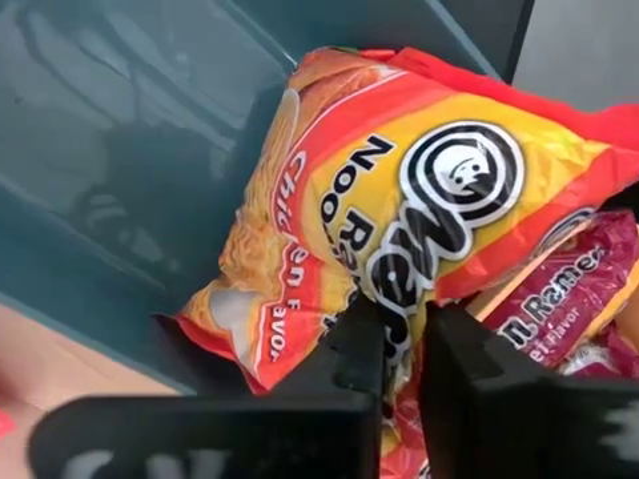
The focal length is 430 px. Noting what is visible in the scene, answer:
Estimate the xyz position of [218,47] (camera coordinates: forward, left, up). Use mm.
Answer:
(181, 41, 79)

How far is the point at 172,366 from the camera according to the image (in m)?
0.148

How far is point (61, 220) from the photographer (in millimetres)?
176

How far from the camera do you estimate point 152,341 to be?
0.155 metres

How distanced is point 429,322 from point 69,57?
16.8 cm

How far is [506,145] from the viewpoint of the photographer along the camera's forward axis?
84mm

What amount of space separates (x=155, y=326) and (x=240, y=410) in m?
0.141

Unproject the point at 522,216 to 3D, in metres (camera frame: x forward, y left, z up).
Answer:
(0.082, -0.040, 0.005)

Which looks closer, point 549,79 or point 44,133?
point 44,133

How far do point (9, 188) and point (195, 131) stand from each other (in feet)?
0.234

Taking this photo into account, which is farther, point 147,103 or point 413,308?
point 147,103

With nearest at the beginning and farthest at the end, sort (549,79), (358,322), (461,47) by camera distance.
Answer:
(358,322) < (461,47) < (549,79)

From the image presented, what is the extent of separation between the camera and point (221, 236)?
19.1 centimetres

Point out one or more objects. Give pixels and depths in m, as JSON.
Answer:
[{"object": "orange packet", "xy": [426, 200], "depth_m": 0.086}]

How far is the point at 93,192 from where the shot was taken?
17.7 cm

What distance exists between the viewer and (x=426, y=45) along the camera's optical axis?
0.138m

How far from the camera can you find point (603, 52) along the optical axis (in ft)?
4.124

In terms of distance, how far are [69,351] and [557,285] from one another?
0.631 ft
